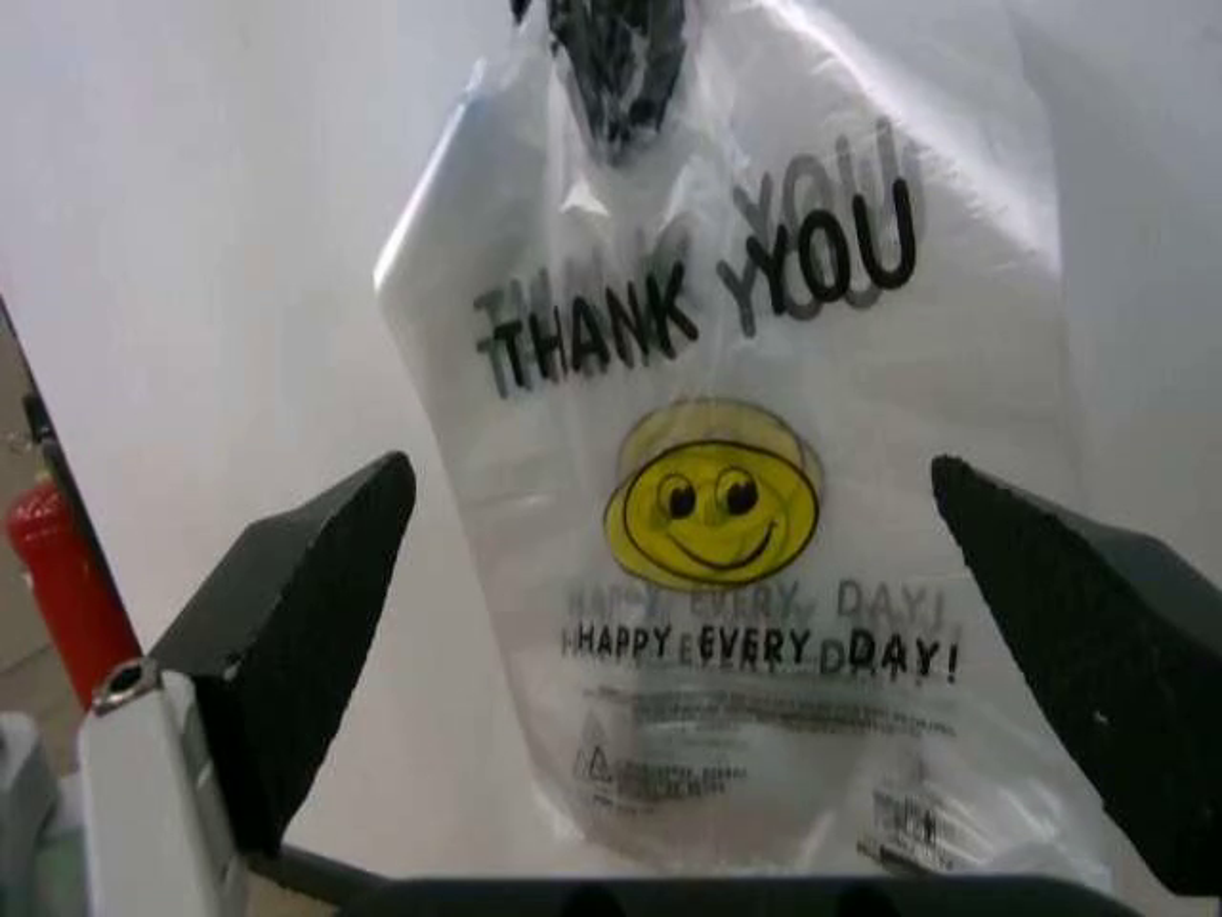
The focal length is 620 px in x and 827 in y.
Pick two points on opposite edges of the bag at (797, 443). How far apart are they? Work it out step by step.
Actual size: about 32.1 cm
Edge pixels: (448, 469), (1070, 424)
Size in the image = sqrt((1070 - 448)^2 + (469 - 424)^2) = 624 px
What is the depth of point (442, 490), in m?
0.458
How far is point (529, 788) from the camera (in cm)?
50.5
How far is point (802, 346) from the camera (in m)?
0.272
